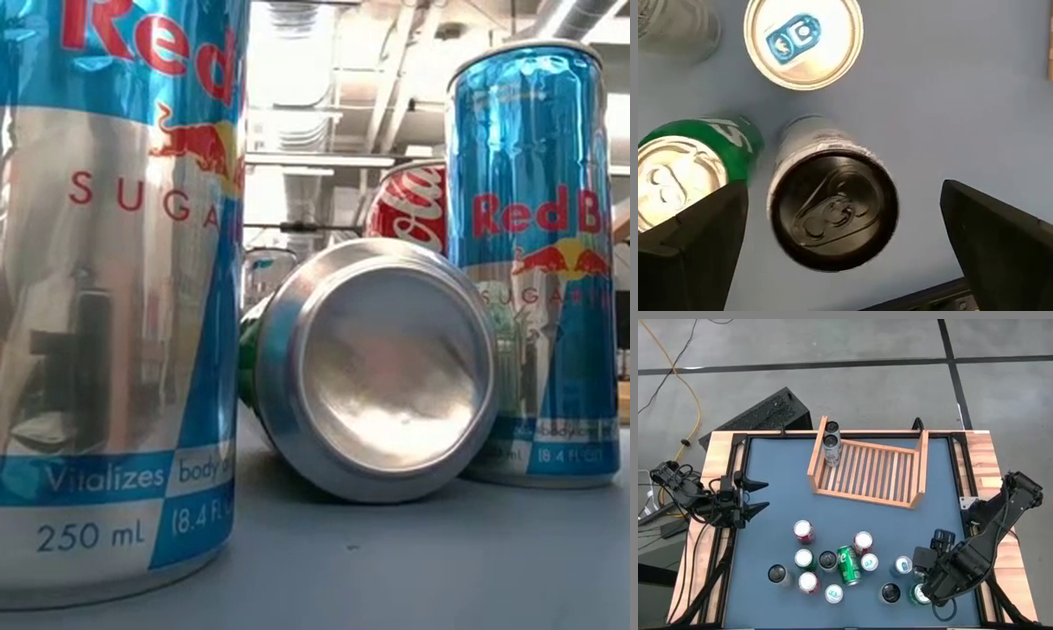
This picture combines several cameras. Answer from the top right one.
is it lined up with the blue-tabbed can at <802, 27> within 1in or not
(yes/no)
No.
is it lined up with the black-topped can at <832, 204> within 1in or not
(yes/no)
Yes.
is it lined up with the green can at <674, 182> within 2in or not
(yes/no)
No.
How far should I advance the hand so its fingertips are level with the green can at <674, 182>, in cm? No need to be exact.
3
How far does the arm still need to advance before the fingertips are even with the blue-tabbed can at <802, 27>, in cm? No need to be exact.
5
